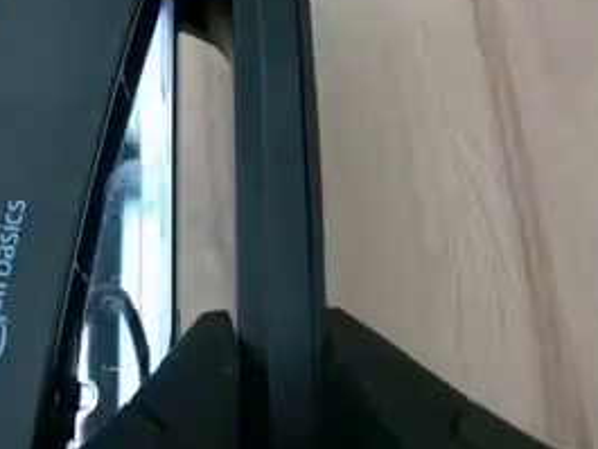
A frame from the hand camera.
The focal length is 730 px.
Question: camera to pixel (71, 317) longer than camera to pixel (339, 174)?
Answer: no

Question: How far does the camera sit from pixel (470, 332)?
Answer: 147 millimetres

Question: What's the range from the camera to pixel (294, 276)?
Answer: 93 millimetres

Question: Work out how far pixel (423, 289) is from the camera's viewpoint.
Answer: 153 millimetres

